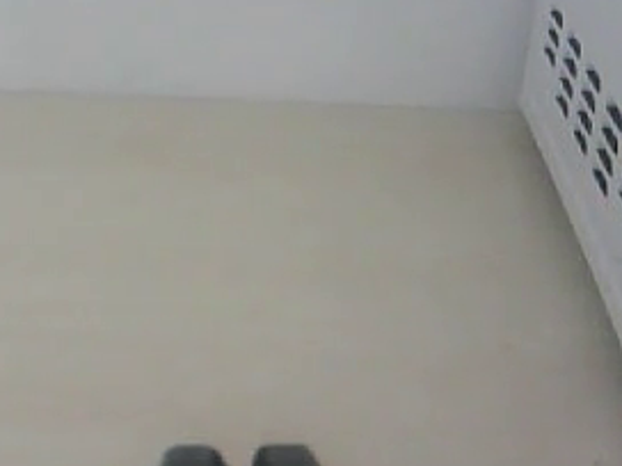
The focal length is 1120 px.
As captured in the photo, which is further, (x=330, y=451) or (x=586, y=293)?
(x=586, y=293)

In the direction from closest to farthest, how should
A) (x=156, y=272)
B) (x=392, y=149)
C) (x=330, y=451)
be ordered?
(x=330, y=451) < (x=156, y=272) < (x=392, y=149)

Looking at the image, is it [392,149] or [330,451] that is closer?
[330,451]

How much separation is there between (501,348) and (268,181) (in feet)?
0.538

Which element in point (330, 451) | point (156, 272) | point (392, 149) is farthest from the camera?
point (392, 149)

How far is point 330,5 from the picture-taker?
623 millimetres

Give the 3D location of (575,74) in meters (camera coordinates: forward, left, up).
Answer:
(0.527, -0.120, 0.072)

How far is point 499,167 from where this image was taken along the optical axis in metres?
0.607

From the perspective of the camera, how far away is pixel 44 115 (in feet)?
2.028

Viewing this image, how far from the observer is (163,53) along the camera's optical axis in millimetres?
636

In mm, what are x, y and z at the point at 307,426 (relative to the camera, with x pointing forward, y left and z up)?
(408, 1, -70)

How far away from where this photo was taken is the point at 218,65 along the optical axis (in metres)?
0.641

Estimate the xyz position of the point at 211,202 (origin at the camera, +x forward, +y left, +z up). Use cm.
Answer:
(54.6, 4.9, 1.5)

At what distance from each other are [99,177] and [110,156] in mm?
24

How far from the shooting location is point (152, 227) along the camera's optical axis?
1.713ft

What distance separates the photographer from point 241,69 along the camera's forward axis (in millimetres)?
642

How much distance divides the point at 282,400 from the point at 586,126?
0.620ft

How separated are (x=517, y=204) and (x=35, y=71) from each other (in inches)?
11.07

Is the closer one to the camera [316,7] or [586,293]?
[586,293]

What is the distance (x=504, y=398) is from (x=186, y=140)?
24.9 cm

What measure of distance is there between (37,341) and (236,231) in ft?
0.399

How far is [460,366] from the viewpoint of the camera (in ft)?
1.469

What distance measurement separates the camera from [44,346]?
0.435m
